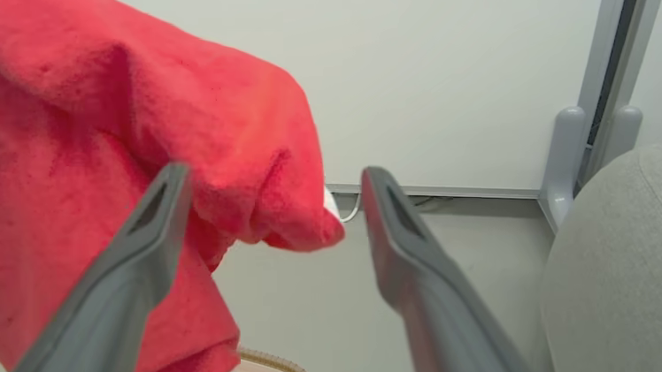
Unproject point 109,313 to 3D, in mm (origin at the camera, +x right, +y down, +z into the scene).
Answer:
(-35, 20, 66)

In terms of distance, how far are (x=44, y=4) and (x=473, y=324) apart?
0.426 ft

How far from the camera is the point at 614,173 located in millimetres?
450

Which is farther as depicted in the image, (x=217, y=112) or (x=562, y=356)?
(x=562, y=356)

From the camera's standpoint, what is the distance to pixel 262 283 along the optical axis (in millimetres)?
766

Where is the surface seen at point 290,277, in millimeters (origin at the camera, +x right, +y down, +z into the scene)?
(-73, 163, 775)

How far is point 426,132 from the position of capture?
76.9 cm

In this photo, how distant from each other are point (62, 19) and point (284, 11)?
60.4 centimetres

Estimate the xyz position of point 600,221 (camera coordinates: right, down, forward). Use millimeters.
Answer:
(249, 32, 428)

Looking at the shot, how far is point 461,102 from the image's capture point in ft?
2.40

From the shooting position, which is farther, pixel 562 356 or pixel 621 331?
pixel 562 356

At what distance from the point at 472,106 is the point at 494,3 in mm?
165

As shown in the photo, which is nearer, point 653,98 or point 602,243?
point 602,243

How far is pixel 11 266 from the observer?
12.2cm

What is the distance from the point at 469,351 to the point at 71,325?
5.9 centimetres

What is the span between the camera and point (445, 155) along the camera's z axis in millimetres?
794

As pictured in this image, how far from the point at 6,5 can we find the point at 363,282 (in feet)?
2.32

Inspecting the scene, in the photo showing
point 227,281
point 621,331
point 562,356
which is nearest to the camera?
point 621,331

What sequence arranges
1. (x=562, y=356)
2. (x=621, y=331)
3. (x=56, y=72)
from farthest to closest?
1. (x=562, y=356)
2. (x=621, y=331)
3. (x=56, y=72)

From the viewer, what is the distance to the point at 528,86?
702 mm

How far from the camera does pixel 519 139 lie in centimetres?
75.9

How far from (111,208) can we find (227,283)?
67.2 centimetres

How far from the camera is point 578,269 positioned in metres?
0.45
